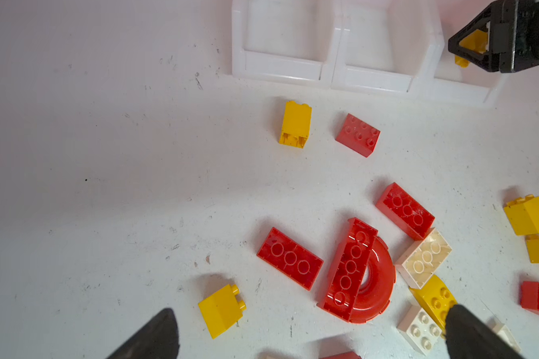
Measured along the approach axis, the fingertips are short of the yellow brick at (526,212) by 22.9 cm.
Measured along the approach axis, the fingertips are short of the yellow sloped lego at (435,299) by 14.6 cm.
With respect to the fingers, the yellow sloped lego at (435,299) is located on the right.
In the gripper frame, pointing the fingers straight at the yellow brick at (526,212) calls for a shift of 28.7 cm to the right and 11.4 cm down.
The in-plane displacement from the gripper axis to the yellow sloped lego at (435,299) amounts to 14.4 cm to the right and 16.7 cm down.
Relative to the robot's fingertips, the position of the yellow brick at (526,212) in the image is higher.
